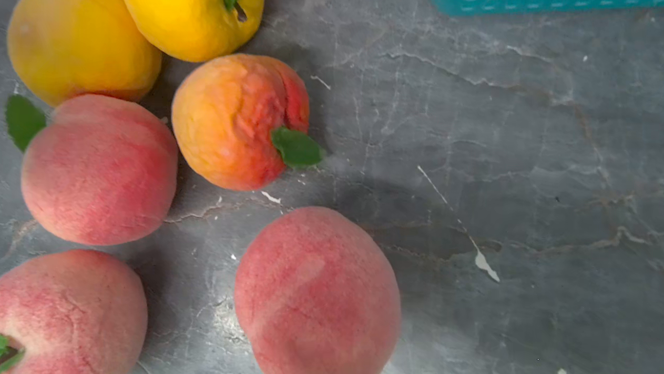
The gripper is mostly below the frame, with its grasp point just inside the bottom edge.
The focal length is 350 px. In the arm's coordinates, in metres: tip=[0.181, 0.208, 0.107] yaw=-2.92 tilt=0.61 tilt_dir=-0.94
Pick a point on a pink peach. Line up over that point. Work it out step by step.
Pink peach: pixel (319, 307)
Spot straight below the gripper: (357, 324)
Error right in the picture ~ -0.014 m
Error up in the picture ~ 0.005 m
Picture right, in the arm's axes = (cos(yaw), sin(yaw)) = (cos(-2.92), sin(-2.92)) = (-0.976, -0.220)
Picture up, in the arm's axes = (-sin(yaw), cos(yaw)) = (0.220, -0.976)
Move = error right * picture right + error up * picture up = -0.014 * (-0.976, -0.220) + 0.005 * (0.220, -0.976) = (0.015, -0.002) m
Goal = tip + move = (0.181, 0.208) + (0.015, -0.002) = (0.196, 0.206) m
Distance to move = sqrt(0.015**2 + (-0.002)**2) = 0.015 m
Lined up to begin with (within 0.02 m)? 0.015 < 0.02, so yes
